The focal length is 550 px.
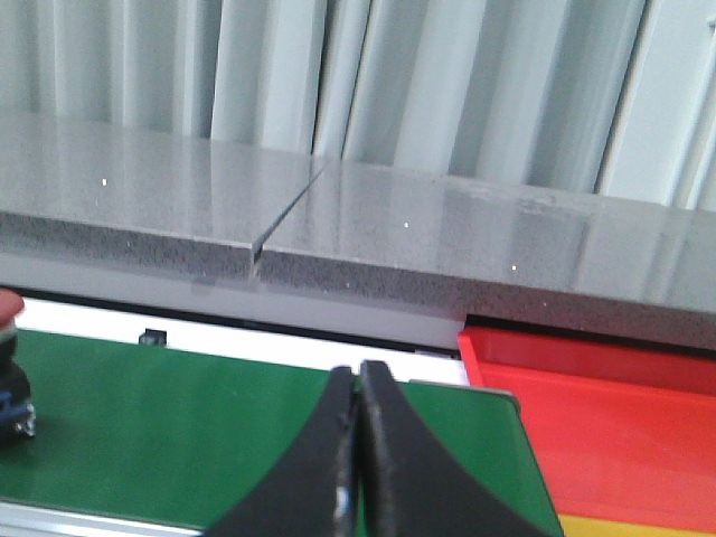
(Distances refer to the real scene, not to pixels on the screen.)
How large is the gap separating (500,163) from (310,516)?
3.765 feet

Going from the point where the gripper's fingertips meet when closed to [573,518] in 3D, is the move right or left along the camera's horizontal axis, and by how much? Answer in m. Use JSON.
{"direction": "right", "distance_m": 0.131}

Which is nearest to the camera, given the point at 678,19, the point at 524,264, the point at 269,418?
the point at 269,418

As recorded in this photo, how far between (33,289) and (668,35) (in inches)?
43.40

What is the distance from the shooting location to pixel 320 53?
1103mm

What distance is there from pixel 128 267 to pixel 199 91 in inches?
26.99

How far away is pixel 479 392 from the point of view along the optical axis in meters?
0.387

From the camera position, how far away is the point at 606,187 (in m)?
1.113

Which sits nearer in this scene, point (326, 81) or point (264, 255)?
point (264, 255)

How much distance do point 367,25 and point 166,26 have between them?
409 mm

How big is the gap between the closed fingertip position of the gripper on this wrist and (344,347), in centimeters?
45.6

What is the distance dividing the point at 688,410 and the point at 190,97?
1.007 meters

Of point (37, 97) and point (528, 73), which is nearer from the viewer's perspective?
point (528, 73)

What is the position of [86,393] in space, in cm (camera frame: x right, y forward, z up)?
(-16.1, 33.4, -8.3)

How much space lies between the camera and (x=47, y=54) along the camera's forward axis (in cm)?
114.6

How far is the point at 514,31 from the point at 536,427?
0.846 m

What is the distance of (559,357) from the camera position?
0.558 metres

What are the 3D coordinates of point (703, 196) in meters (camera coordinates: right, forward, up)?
(0.685, 1.093, 0.116)

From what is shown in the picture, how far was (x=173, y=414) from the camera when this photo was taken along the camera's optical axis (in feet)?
1.067

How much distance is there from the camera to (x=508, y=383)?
0.538 metres

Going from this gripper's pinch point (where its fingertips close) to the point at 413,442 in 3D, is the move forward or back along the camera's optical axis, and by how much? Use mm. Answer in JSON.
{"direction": "back", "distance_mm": 35}

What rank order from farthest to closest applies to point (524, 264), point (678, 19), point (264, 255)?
point (678, 19) > point (524, 264) > point (264, 255)

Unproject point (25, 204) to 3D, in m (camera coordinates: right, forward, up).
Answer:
(-0.342, 0.576, 0.053)

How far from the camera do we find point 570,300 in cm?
53.1

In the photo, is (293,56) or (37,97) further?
(37,97)

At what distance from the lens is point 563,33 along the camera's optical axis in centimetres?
105.8

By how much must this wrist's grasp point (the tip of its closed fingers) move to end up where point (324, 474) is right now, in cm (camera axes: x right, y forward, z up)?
(-0.7, -4.3, 0.3)
